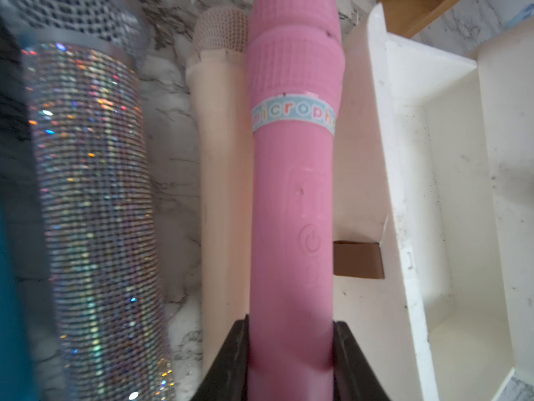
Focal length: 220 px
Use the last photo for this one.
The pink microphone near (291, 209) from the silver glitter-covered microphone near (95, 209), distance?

3.1 inches

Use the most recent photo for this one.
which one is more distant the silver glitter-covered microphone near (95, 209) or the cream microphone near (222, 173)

the cream microphone

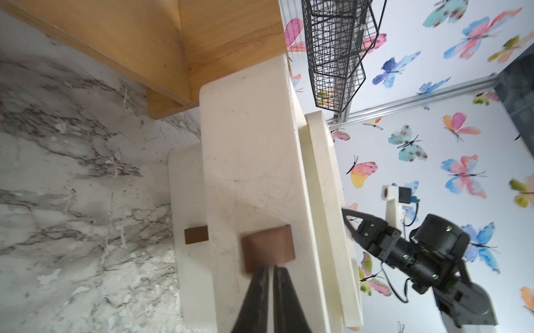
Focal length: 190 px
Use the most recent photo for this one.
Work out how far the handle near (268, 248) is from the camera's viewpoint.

3.7 inches

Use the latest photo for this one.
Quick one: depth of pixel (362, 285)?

25.4 inches

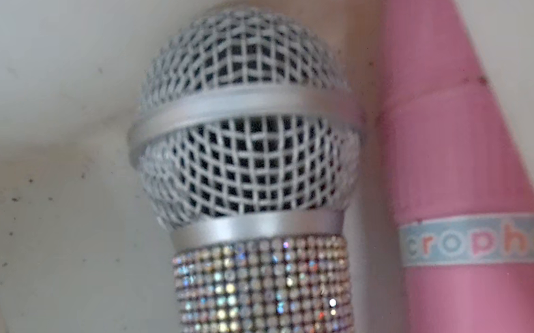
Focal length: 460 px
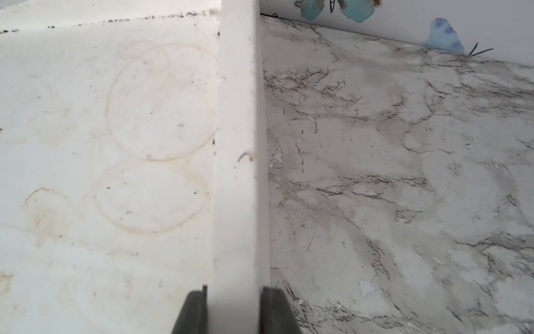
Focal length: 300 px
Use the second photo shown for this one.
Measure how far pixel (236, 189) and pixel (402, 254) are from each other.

15.0 inches

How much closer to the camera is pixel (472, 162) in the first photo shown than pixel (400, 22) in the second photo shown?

11.8 inches

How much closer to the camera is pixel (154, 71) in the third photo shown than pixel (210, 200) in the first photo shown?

1.1 inches

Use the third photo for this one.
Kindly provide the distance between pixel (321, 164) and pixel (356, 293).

2.2 inches

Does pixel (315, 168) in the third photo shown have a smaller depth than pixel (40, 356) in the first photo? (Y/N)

Y

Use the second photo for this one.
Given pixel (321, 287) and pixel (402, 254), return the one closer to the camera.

pixel (321, 287)

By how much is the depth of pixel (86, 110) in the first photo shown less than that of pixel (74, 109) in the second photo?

3.8 inches

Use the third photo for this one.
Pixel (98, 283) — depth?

5.3 inches

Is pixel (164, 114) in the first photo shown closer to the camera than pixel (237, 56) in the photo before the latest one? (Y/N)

N

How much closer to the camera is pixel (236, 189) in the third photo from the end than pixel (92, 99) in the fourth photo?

0.9 inches

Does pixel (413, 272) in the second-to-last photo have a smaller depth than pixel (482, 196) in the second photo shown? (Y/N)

Y

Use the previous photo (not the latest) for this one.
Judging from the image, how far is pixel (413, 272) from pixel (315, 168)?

1.5 inches

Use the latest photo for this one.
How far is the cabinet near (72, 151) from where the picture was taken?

5.4 inches

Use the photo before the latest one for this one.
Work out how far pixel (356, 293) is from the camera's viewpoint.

5.0 inches

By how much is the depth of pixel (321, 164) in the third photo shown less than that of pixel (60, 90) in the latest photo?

2.5 inches

